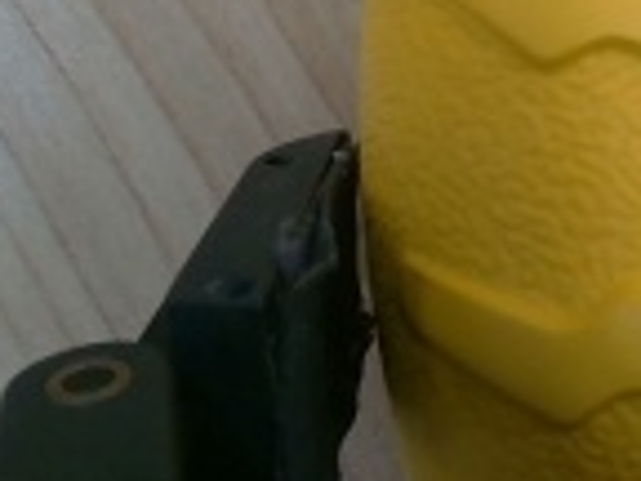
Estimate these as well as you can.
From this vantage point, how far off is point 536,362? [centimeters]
approx. 6.6 centimeters

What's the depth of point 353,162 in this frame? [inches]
approx. 3.4 inches

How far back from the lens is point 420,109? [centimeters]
approx. 6.9 centimeters

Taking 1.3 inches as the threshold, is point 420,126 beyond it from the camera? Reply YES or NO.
YES

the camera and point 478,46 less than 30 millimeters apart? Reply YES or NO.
NO

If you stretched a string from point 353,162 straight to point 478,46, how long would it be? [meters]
approx. 0.024 meters

